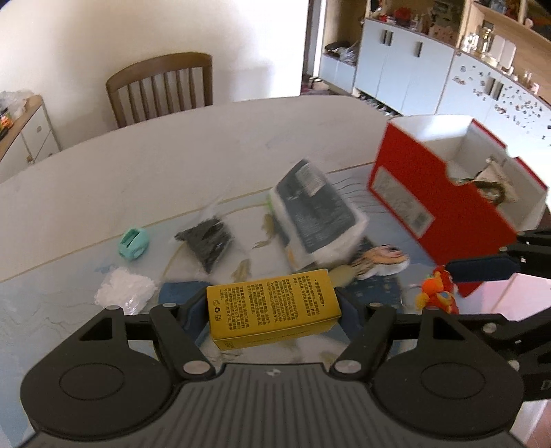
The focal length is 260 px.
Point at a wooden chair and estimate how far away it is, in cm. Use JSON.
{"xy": [159, 88], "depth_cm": 90.0}
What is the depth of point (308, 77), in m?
2.710
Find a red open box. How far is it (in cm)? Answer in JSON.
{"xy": [444, 203], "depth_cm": 23.4}
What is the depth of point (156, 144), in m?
0.397
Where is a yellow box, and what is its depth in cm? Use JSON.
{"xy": [271, 308], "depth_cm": 12.9}
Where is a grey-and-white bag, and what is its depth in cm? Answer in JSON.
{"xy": [315, 215], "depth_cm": 25.1}
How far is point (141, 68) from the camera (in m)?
0.772
